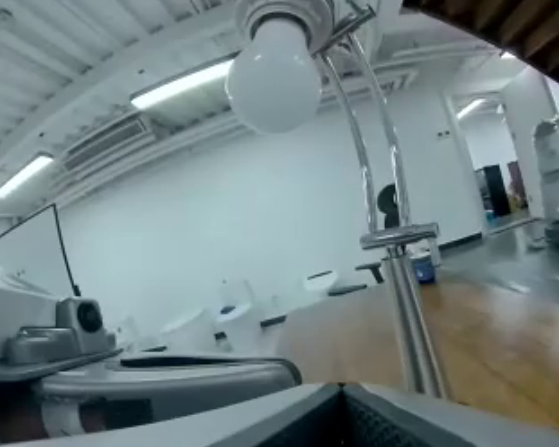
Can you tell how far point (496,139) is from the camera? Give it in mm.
3324 mm
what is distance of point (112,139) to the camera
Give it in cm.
282.3 cm
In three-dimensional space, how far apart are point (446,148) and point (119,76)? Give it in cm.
342.2 cm
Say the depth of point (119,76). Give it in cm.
201.9 cm
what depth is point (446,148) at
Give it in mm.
2834 mm
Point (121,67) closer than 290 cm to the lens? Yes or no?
Yes
